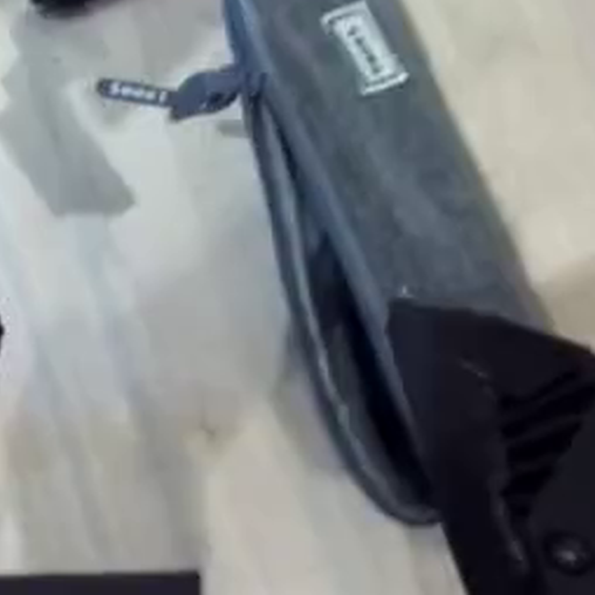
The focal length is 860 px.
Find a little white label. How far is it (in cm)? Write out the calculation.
Pixel: (347, 22)
Edge pixels: (342, 7), (386, 87)
Apparent span = √((386 - 342)² + (87 - 7)²) = 91 px
Real span ≈ 3.6 cm
Depth = focal length × real span / apparent span = 860 × 3.6 / 91 = 34.0 cm
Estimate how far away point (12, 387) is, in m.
0.463
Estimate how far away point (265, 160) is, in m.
0.305
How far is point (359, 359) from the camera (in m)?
0.303
